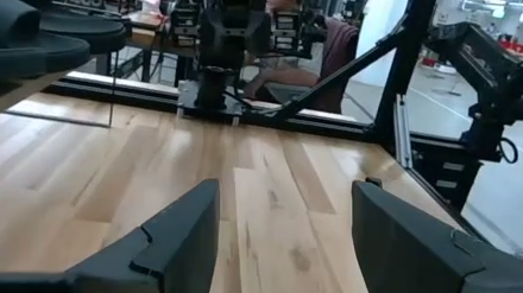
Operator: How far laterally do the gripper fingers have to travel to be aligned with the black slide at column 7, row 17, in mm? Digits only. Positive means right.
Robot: -211
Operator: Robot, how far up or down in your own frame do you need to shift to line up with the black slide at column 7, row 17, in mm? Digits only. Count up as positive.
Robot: 38
